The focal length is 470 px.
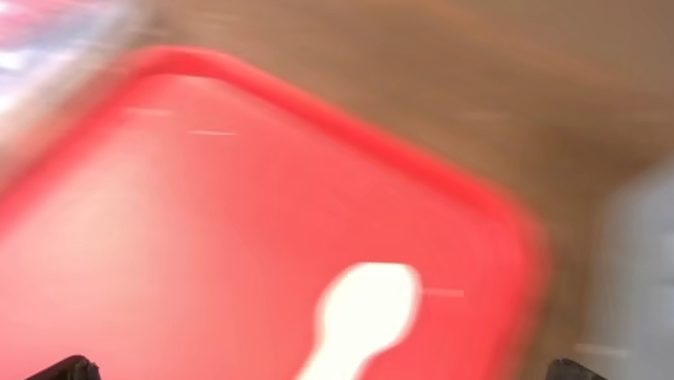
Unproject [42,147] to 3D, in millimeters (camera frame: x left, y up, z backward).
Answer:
(189, 27, -294)

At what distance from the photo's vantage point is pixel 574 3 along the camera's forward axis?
0.44 m

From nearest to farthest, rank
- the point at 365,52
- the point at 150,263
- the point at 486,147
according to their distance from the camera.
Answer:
the point at 150,263 → the point at 486,147 → the point at 365,52

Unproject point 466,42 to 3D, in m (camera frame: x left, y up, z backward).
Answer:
(-0.107, 0.122, -0.399)

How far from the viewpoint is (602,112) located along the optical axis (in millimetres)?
374

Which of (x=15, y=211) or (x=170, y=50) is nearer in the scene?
(x=15, y=211)

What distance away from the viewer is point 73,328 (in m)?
0.24

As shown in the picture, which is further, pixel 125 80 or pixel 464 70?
pixel 464 70

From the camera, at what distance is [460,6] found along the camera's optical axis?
420 millimetres

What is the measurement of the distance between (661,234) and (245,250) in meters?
0.25

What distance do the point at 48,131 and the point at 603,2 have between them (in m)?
0.48

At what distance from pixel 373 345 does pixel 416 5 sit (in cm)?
29.7

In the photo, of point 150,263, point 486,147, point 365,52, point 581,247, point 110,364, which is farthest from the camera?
point 365,52

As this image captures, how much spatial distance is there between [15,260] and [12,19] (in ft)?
0.64

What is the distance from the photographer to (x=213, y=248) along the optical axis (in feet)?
0.91

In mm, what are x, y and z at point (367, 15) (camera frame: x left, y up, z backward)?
(-25, 147, -403)

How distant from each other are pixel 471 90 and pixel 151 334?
0.28 metres

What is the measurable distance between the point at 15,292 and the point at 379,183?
0.22 m

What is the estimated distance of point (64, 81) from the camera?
12.95 inches

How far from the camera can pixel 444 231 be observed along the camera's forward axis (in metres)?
0.30

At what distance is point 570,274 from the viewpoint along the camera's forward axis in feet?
0.98

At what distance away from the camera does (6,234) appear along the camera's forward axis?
0.27 meters

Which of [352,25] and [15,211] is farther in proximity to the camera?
[352,25]
